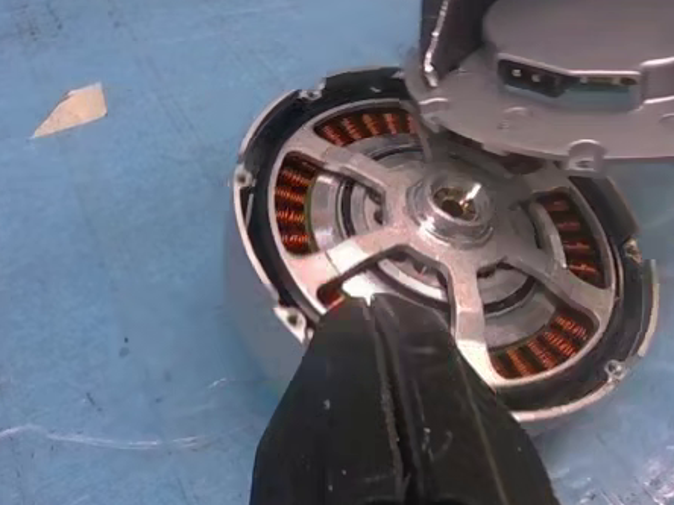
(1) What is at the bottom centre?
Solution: Black gripper jaws
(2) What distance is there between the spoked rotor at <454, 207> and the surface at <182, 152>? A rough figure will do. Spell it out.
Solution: Ten centimetres.
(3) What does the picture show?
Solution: A dark gripper reaches toward an opened motor with copper coils on a blue surface.
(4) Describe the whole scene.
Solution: A round, spoked metal motor part with copper windings lies on a scuffed blue surface, with black gripper jaws in front of it. A grey metal cover-like part is above it at the upper right. A small tan scrap lies off to the left.
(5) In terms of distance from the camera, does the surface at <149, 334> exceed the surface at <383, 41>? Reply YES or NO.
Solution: NO.
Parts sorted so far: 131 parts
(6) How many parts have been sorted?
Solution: 131 parts have been sorted so far.
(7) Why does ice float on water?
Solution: Ice floats because it is less dense than liquid water.
